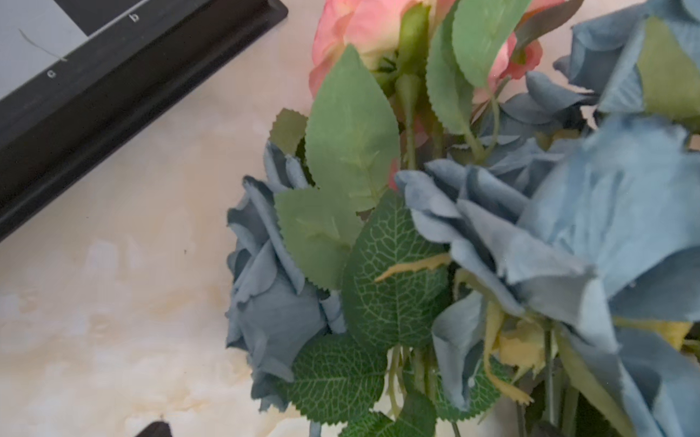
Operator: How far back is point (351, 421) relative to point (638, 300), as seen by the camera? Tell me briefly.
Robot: by 4.0 centimetres
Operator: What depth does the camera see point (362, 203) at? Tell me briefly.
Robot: Somewhere near 13.0 centimetres.
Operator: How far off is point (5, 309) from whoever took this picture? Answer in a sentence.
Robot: The camera is 14.5 centimetres from point (5, 309).
